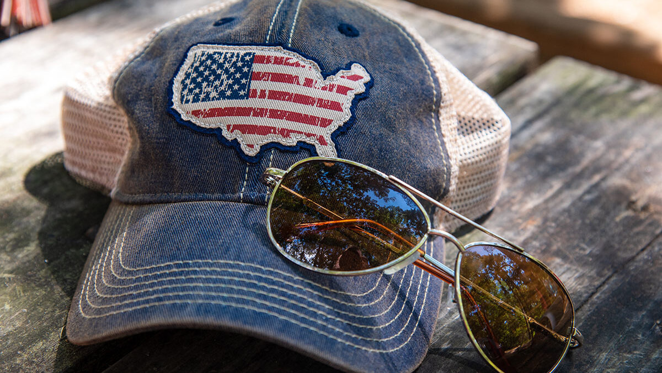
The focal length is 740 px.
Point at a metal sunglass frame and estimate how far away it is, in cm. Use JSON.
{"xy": [422, 257], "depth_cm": 28.4}
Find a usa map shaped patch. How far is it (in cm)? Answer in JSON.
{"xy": [265, 95], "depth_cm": 29.5}
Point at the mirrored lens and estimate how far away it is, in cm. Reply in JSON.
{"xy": [343, 217], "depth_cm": 28.6}
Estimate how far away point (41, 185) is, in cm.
36.7
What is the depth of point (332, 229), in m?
0.284
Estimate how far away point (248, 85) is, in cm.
29.7
